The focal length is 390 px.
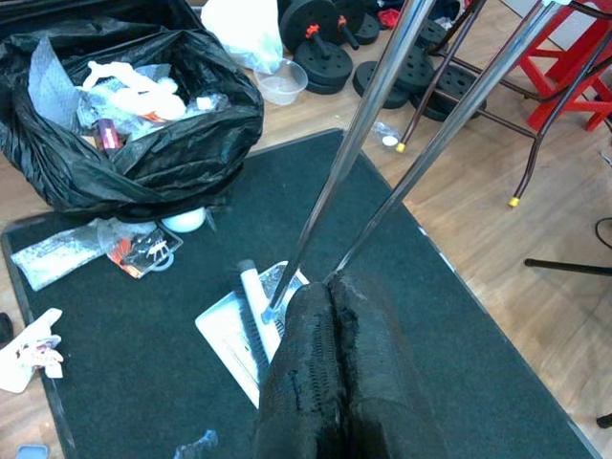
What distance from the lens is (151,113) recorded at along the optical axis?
0.814m

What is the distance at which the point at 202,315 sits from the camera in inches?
30.84

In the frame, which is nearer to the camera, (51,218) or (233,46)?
(51,218)

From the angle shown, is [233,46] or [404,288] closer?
[404,288]

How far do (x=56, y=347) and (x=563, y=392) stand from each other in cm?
110.2

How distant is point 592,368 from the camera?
98.2 cm

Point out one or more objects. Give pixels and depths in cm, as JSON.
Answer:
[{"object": "dustpan handle", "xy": [450, 123], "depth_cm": 36.9}]

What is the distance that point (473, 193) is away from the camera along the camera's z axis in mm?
1205

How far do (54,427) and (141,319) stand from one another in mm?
212

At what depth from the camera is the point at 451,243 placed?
3.531 ft

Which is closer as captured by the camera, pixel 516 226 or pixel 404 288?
pixel 404 288

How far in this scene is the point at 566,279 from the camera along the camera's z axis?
1.115 m

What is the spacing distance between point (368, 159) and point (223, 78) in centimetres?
48.8

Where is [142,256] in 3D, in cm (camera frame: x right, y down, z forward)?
(-35.3, 6.4, 80.5)

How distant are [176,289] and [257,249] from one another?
0.200 m

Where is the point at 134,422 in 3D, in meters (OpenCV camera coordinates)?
(-0.307, 0.340, 0.665)

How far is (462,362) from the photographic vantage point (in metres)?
0.894

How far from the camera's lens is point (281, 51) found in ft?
3.966
